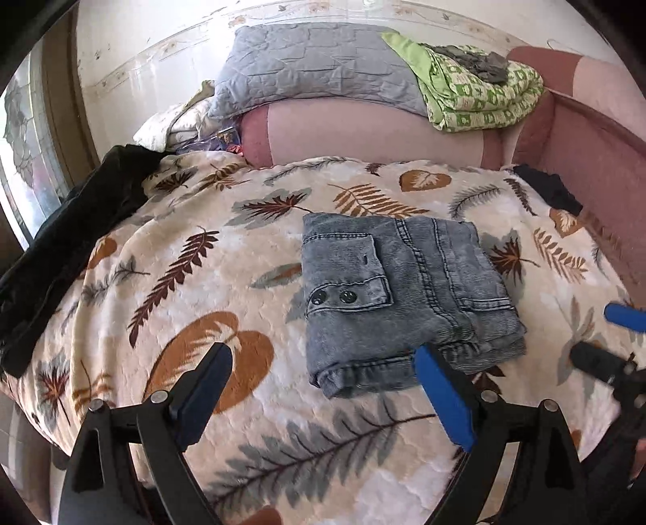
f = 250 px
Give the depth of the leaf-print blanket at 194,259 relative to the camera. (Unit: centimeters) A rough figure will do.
33
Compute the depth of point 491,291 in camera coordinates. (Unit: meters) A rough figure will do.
0.21
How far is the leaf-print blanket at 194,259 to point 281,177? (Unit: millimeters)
292
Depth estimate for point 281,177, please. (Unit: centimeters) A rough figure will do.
52
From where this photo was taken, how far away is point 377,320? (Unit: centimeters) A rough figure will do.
19
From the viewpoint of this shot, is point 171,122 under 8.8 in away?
No
